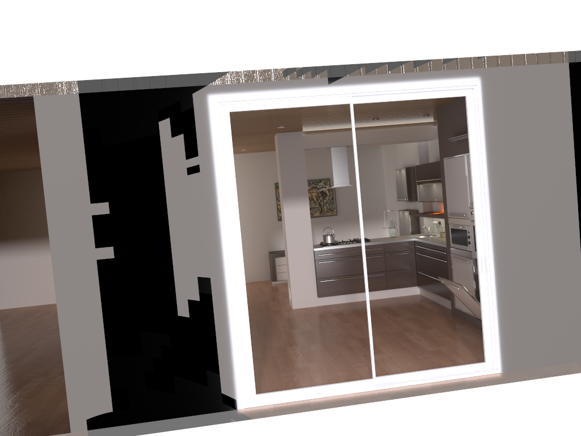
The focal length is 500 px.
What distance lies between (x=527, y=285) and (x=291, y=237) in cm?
385

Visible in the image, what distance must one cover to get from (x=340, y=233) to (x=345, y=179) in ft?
10.2

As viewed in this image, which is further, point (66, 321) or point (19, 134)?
point (19, 134)

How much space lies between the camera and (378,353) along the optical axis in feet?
17.4

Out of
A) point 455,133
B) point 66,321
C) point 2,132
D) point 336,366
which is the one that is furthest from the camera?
point 455,133

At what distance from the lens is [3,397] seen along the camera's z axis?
5.03m

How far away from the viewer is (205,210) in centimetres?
413

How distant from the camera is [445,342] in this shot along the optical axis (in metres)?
5.49

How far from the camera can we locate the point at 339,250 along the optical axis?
773cm

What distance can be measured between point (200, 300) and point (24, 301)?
7546 mm

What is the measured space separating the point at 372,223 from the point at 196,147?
23.8 feet

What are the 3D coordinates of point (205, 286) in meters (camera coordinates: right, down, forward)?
(-0.70, 0.56, 4.15)

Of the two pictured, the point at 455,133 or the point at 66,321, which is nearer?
the point at 66,321

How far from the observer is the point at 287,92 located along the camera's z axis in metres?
4.18

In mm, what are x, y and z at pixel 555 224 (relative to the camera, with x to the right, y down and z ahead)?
(2377, 58, 4509)

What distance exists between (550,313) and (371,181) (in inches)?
258

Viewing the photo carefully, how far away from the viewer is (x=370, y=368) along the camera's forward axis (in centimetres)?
490

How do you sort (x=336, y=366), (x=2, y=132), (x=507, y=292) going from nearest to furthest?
1. (x=507, y=292)
2. (x=336, y=366)
3. (x=2, y=132)

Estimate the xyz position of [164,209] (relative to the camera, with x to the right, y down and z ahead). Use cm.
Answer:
(-102, -7, 409)

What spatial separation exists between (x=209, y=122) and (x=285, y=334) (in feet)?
10.7

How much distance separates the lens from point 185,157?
4.09 meters

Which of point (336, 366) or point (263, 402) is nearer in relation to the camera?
point (263, 402)

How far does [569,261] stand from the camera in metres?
4.54
